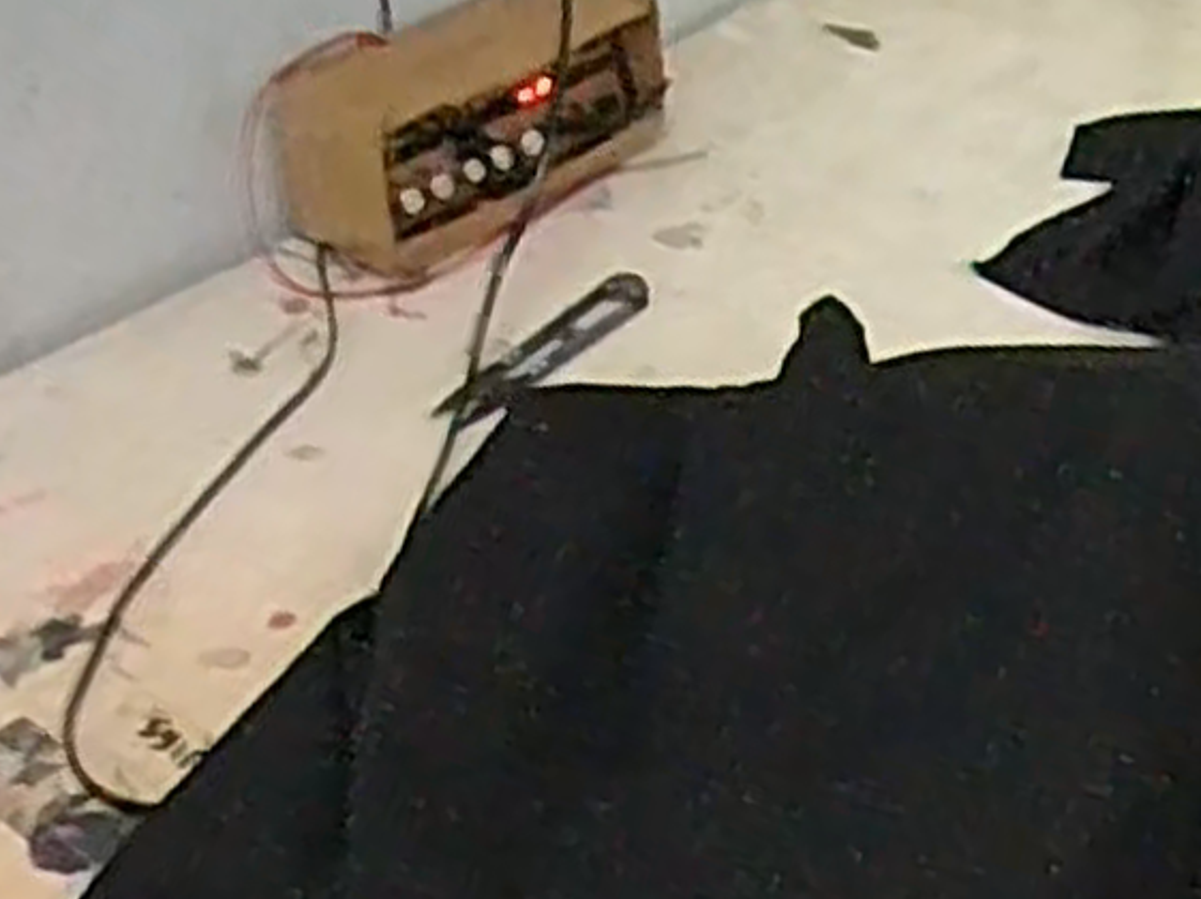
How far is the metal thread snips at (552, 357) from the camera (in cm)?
69.2
